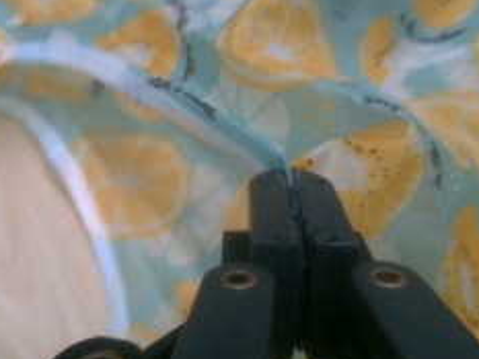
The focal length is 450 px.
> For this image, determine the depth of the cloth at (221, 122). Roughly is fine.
approximately 159 millimetres
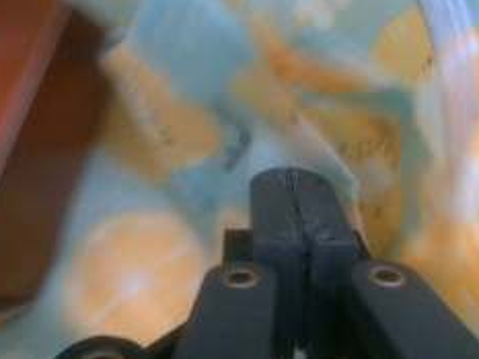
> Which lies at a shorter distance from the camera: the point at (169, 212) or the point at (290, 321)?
the point at (290, 321)
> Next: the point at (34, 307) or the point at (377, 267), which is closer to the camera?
the point at (377, 267)
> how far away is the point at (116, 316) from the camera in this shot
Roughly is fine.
approximately 158 millimetres
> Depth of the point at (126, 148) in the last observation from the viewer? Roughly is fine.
approximately 181 millimetres
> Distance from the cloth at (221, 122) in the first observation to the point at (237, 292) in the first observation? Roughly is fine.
approximately 100 millimetres
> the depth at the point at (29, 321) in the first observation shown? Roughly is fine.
approximately 152 millimetres
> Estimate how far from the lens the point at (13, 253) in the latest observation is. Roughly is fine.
approximately 141 millimetres
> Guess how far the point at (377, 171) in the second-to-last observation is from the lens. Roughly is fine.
approximately 150 millimetres
